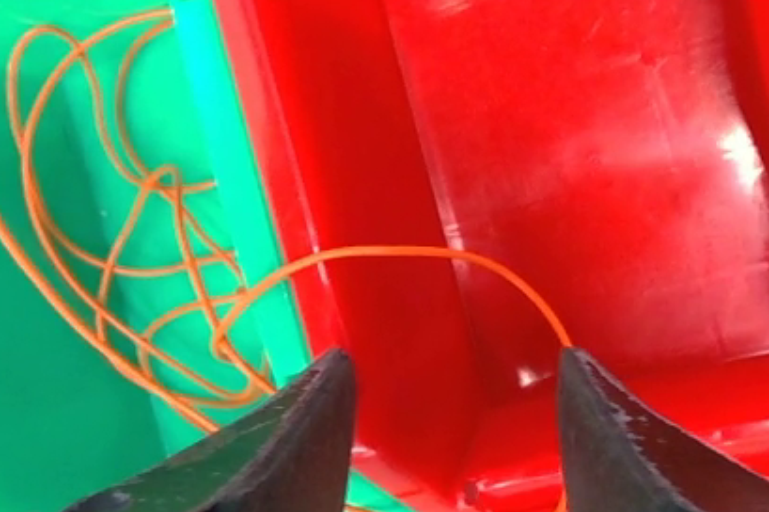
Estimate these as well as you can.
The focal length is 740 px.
**After going 20 centimeters forward, am I still short of the red bin seen at x=578, y=46?**
No

**After going 1.2 centimeters forward, am I still short of the adjoining green bin seen at x=17, y=418?**
Yes

**Gripper pointing at the red bin seen at x=578, y=46 with under 1.6 centimeters of offset from its axis?**
No

**how much left or right till im lined up with the adjoining green bin seen at x=17, y=418
Roughly is fine. Tell me briefly.**
Something like 14 centimeters to the left.

